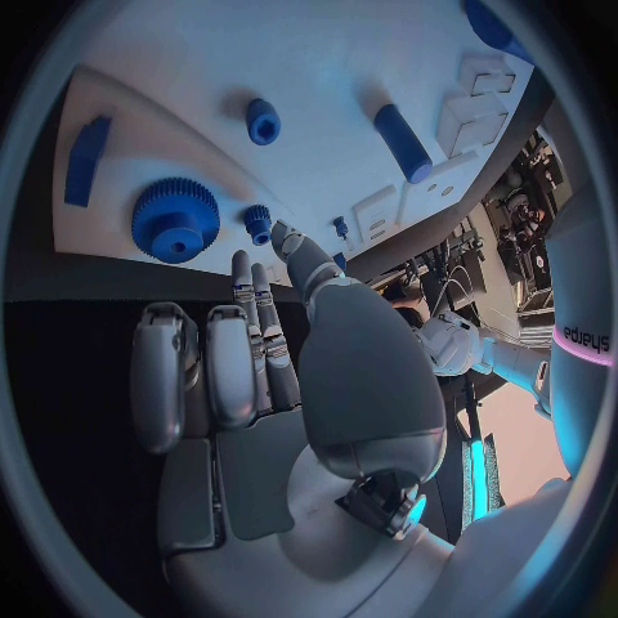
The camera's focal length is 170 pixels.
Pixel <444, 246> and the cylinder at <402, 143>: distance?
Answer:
The real-world distance between pixel <444, 246> and the cylinder at <402, 143> is approximately 84.1 centimetres.
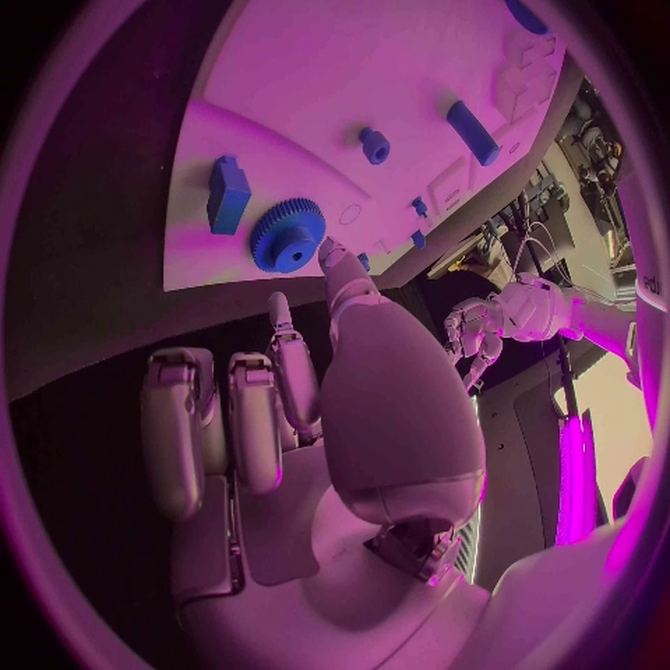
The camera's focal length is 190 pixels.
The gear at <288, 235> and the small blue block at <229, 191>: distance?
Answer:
The real-world distance between the gear at <288, 235> and the small blue block at <229, 191> is approximately 6.1 centimetres.
